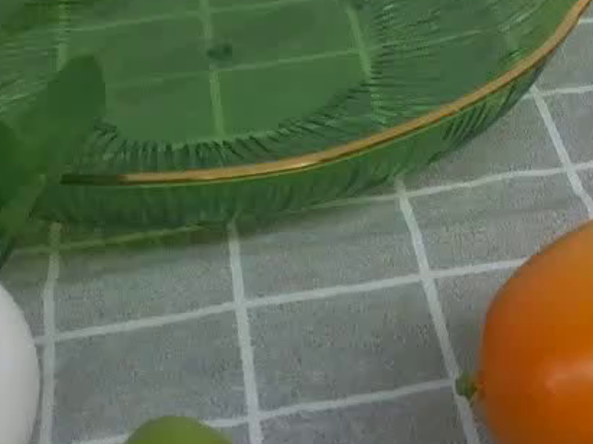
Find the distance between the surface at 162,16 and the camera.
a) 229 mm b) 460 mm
b
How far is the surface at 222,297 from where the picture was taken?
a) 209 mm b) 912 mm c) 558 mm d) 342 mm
d
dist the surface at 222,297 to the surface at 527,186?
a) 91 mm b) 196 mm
a
